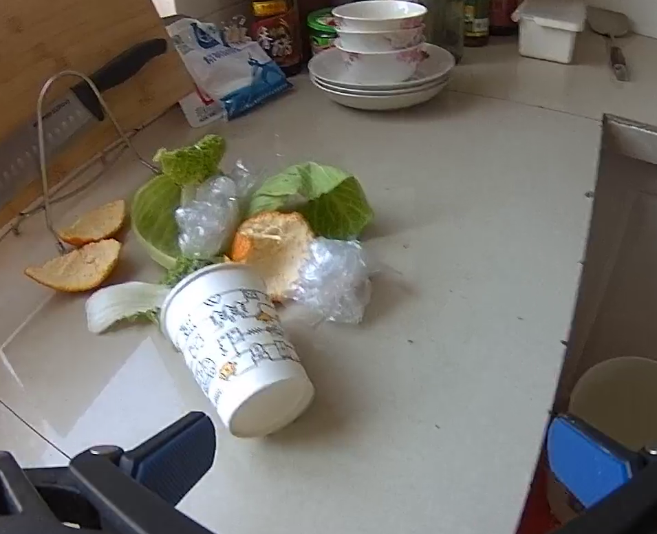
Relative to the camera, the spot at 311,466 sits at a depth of 27 centimetres.
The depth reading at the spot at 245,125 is 61 centimetres.
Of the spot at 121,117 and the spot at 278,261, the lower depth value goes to the spot at 278,261.
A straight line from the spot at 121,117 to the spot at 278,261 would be 27 centimetres long.
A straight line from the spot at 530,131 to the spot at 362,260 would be 32 centimetres long.
